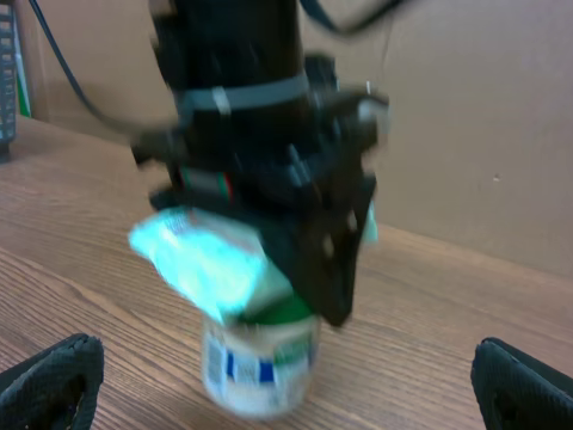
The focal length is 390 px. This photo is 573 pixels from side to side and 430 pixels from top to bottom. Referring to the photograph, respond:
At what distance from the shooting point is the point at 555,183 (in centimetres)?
51.2

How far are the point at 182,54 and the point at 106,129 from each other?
0.81m

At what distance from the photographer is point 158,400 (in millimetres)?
288

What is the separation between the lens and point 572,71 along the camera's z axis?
0.47 metres

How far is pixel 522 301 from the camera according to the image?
474 millimetres

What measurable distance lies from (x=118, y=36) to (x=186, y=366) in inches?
27.23

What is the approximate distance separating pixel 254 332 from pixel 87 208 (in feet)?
1.47

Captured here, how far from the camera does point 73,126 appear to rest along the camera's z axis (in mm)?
889

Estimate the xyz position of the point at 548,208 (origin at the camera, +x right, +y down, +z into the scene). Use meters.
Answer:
(0.361, -0.009, 0.526)

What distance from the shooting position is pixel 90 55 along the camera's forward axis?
80.5cm

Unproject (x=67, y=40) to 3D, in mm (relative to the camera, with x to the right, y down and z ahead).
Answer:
(-466, -373, 819)

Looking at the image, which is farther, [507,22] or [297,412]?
[507,22]

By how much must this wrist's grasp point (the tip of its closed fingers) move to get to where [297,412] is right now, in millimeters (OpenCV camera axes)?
(8, 116, 199)

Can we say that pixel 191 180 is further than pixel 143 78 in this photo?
No

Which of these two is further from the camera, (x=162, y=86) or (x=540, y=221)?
(x=162, y=86)

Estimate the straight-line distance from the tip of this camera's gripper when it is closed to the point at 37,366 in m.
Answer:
0.05

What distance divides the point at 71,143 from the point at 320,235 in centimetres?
79.6

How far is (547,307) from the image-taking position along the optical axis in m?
0.47

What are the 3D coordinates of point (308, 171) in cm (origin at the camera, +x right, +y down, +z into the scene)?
(0.8, -1.6, 14.1)

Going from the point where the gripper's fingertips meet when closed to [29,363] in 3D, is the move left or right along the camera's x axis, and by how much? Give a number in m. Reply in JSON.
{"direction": "left", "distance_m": 0.051}

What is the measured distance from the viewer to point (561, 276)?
546 mm

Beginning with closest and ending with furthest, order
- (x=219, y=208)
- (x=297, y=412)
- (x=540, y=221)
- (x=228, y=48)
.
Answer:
(x=228, y=48), (x=219, y=208), (x=297, y=412), (x=540, y=221)

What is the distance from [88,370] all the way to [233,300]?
62 mm

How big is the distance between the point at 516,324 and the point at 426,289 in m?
0.10

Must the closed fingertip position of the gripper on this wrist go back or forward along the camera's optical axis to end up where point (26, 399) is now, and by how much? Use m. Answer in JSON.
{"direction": "back", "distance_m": 0.025}

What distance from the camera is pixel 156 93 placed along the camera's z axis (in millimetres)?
760

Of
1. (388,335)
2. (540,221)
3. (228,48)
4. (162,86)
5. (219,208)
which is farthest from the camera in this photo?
(162,86)
